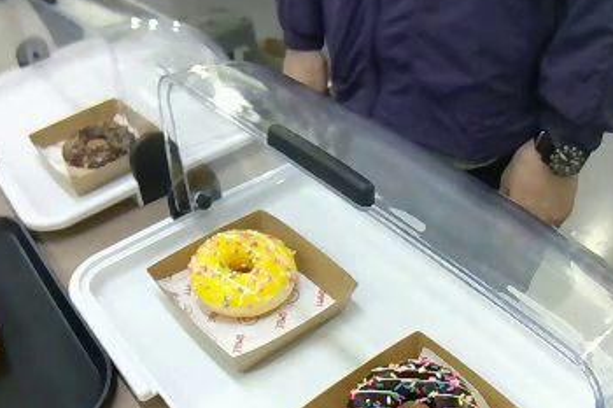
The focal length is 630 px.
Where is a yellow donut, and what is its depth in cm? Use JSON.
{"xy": [242, 272], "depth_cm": 53.4}
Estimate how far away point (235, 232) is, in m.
0.55
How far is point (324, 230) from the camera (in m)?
0.59
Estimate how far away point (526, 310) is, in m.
0.29
